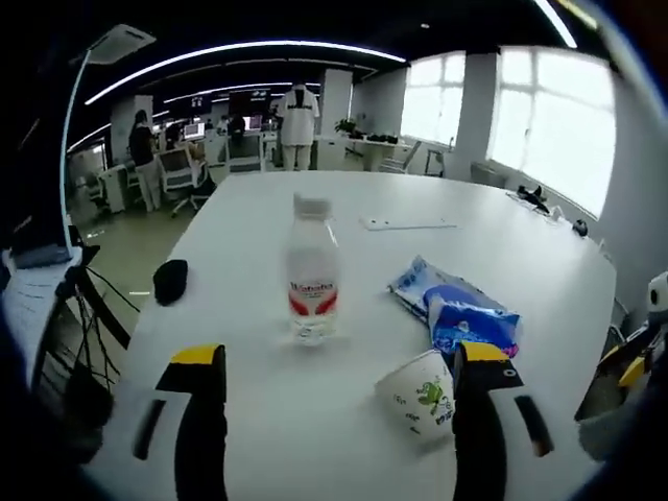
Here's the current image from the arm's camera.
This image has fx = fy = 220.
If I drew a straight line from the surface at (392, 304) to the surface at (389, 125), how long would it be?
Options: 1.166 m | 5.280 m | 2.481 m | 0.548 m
5.280 m

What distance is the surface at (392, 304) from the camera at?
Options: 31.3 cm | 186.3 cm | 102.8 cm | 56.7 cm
31.3 cm

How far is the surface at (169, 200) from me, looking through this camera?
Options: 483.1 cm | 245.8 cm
245.8 cm

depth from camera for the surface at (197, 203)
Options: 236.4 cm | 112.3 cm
236.4 cm

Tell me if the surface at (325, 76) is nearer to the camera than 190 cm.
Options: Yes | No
No

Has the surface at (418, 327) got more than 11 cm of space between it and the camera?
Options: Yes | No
Yes

